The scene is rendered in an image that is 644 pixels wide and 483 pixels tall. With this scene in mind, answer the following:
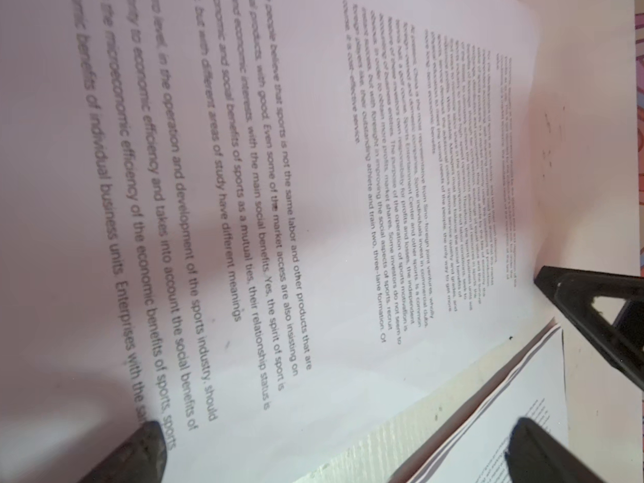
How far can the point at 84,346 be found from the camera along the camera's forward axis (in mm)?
97

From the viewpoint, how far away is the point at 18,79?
0.089m

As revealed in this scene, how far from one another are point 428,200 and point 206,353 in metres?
0.132

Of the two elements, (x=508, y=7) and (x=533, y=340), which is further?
(x=533, y=340)

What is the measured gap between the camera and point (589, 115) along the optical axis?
33.7cm

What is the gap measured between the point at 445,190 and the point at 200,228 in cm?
13.8

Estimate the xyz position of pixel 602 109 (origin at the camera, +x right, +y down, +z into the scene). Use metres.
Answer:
(0.302, -0.132, 0.361)

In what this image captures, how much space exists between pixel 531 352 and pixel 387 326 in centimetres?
16.5

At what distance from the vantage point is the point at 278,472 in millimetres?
132

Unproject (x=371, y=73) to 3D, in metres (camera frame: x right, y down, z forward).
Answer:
(0.023, -0.072, 0.159)

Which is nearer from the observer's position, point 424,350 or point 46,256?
point 46,256

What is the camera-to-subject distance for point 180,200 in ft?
0.365

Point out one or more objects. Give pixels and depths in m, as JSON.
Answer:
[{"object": "filed sheet", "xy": [538, 371], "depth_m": 0.268}, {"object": "loose sheet", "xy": [213, 156], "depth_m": 0.117}]

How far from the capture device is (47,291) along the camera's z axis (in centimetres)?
9.2

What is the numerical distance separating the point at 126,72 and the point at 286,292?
0.083 meters

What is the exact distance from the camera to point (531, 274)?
0.860ft

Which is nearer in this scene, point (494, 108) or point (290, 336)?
point (290, 336)

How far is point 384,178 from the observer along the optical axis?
0.544 ft
